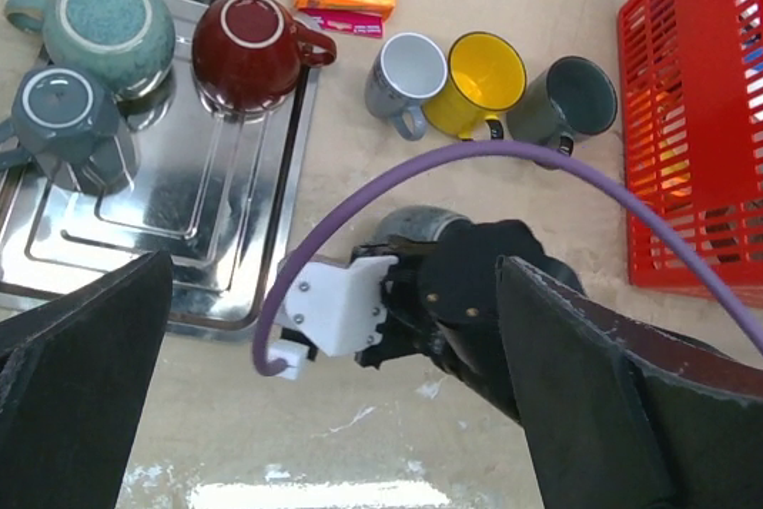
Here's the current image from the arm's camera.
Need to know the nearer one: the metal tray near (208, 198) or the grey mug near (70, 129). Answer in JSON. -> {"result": "grey mug"}
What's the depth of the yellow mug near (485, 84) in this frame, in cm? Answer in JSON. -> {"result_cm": 61.5}
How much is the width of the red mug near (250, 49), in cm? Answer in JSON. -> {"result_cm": 10.8}
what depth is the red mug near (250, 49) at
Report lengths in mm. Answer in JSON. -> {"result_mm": 493}
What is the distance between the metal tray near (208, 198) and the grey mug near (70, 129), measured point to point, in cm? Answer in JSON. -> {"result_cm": 15.4}
